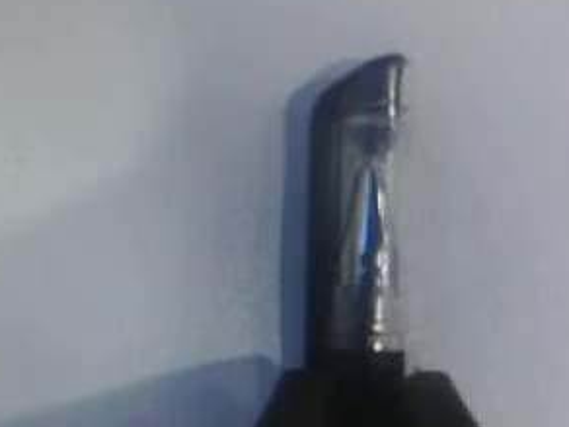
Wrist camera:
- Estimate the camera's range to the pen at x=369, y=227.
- 5.0 in.
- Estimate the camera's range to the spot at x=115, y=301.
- 5.0 in.
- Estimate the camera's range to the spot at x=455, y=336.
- 5.1 in.
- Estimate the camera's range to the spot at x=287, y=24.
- 5.2 in.
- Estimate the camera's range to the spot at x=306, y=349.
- 5.0 in.
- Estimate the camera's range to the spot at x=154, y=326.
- 5.0 in.
